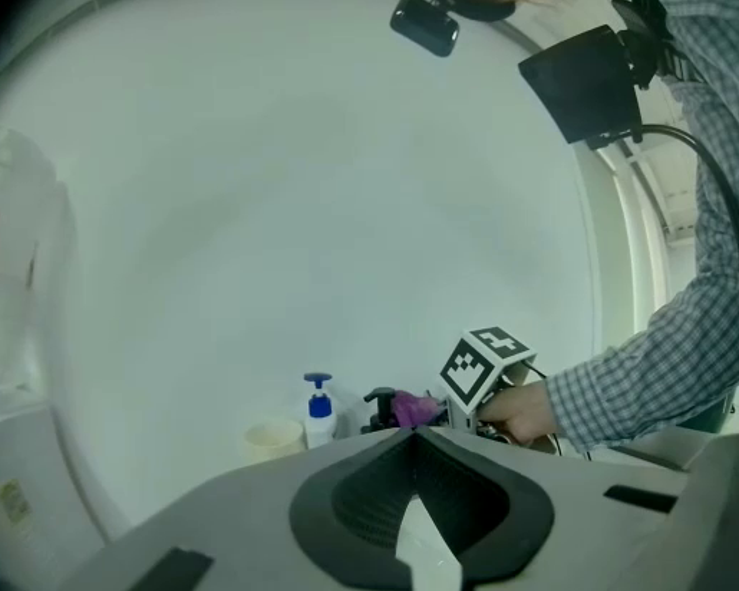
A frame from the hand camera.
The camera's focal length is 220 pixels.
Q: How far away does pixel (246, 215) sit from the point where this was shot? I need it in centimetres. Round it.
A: 32cm
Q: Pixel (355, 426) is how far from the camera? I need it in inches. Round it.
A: 13in
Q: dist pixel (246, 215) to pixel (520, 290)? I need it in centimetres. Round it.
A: 58cm
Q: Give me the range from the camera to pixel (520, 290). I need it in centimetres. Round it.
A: 44cm
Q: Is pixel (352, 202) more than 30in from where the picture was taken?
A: No
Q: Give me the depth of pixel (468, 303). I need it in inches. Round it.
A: 16in
